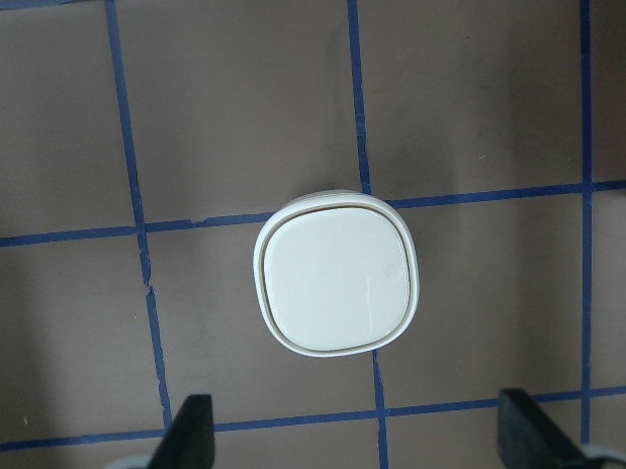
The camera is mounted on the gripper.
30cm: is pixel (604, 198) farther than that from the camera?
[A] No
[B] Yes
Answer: [B] Yes
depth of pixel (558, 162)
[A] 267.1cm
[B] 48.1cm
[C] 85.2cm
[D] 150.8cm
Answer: [B] 48.1cm
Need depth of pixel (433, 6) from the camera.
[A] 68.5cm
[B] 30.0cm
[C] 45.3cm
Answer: [C] 45.3cm
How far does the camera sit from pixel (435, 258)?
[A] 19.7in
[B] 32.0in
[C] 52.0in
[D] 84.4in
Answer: [A] 19.7in
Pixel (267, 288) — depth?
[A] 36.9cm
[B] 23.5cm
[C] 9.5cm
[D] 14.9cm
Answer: [A] 36.9cm
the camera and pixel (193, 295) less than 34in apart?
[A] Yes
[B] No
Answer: [A] Yes
